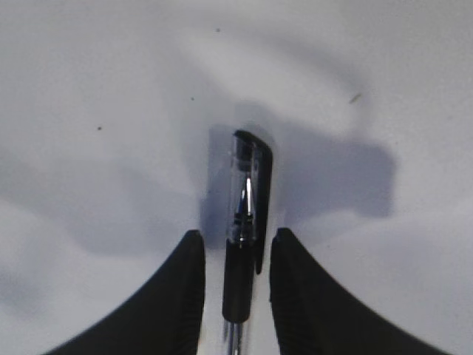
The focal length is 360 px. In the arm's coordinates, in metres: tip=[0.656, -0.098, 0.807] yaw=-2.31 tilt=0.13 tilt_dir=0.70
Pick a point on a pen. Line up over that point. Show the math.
Pen: at (252, 157)
Spot straight below the gripper: (234, 239)
Error right in the image: about 0.006 m
Error up in the image: about 0.029 m
Image right, in the arm's axes = (cos(yaw), sin(yaw)) = (cos(-2.31), sin(-2.31)) = (-0.674, -0.739)
Image up, in the arm's axes = (-sin(yaw), cos(yaw)) = (0.739, -0.674)
Move = error right * image right + error up * image up = 0.006 * (-0.674, -0.739) + 0.029 * (0.739, -0.674) = (0.017, -0.024) m
New position = tip + move = (0.656, -0.098) + (0.017, -0.024) = (0.673, -0.122) m
Length of the move = sqrt(0.017^2 + (-0.024)^2) = 0.029 m
Lined up already (within 0.02 m)? 0.029 >= 0.02, so no
